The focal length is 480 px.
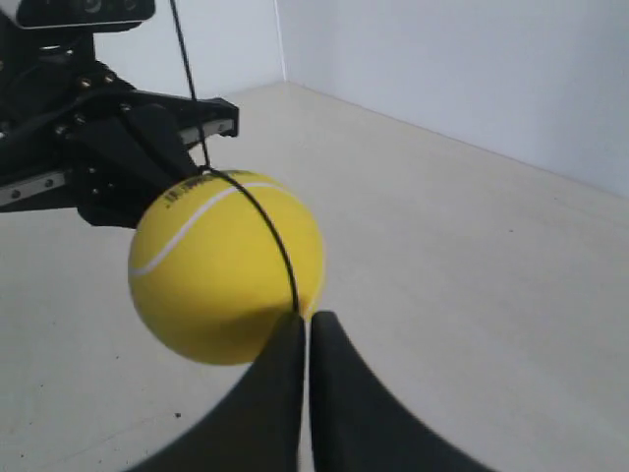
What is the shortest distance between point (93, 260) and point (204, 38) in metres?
0.559

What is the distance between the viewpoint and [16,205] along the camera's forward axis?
206 millimetres

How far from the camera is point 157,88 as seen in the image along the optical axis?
2.943 ft

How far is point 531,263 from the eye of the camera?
1.460 ft

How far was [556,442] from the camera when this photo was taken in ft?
0.948

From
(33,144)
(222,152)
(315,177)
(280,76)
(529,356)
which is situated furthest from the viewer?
(280,76)

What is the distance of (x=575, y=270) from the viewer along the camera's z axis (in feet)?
1.416

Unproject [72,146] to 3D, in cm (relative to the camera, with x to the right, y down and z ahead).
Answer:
(-10.0, -2.9, 20.2)

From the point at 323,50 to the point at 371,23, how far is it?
6.02 inches

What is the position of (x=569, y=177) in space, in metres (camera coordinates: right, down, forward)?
(0.306, -0.046, 0.583)

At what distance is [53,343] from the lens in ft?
1.265

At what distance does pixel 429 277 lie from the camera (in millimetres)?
433

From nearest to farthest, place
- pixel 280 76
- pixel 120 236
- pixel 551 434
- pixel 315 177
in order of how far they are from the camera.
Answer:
pixel 551 434, pixel 120 236, pixel 315 177, pixel 280 76

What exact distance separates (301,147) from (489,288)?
1.315 feet

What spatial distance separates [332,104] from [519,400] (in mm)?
697

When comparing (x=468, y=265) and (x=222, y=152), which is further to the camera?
(x=222, y=152)

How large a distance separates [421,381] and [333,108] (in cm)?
65.0

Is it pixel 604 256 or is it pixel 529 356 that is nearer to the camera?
pixel 529 356

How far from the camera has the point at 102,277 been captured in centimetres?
46.2

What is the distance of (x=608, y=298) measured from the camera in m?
0.397

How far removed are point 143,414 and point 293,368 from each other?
0.907 feet

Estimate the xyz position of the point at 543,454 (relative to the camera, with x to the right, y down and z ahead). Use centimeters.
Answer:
(13.3, 13.8, 28.2)

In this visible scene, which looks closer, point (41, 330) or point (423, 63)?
point (41, 330)
